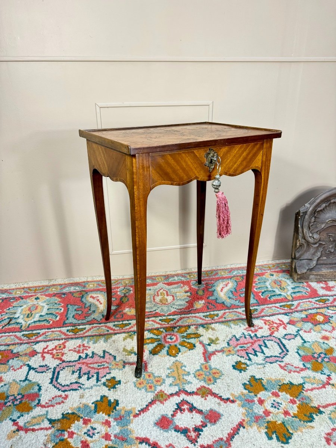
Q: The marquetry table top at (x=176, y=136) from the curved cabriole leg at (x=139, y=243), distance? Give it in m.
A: Roughly 0.35 m.
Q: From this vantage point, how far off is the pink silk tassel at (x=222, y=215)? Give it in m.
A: Roughly 1.38 m.
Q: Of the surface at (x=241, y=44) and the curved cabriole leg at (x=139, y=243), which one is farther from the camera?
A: The surface at (x=241, y=44).
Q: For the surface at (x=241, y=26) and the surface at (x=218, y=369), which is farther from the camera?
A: The surface at (x=241, y=26).
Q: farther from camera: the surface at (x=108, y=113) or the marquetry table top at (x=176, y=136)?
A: The surface at (x=108, y=113).
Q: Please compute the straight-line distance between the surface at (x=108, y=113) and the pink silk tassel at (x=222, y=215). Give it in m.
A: Roughly 0.68 m.
